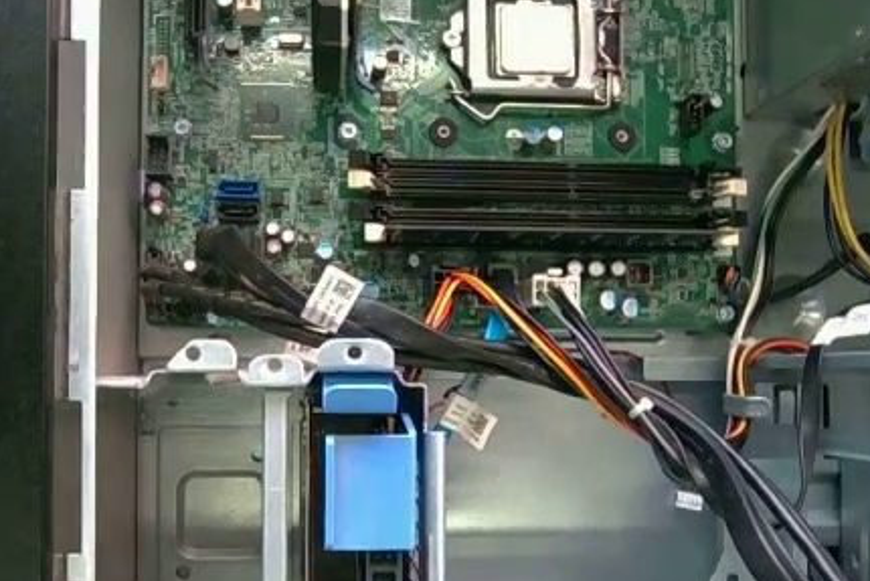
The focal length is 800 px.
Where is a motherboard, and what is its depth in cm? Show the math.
Position in the image: (425, 69)
Edges: (146, 98), (735, 98)
Span in the image = 735 − 146 = 589 px
Actual span ≈ 24.4 cm
Distance = focal length × actual span ÷ span in the image = 800 × 24.4 ÷ 589 = 33.1 cm
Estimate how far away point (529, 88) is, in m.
0.325
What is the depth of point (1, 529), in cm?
15.8
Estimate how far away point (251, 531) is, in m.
0.330
